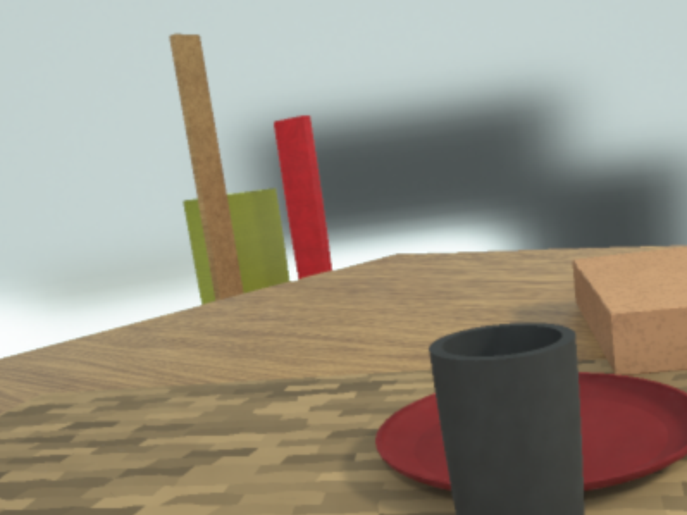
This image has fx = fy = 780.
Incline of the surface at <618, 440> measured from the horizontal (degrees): 0°
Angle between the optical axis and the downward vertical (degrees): 84°
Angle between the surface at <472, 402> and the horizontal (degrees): 88°
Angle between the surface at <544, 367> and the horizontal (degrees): 89°
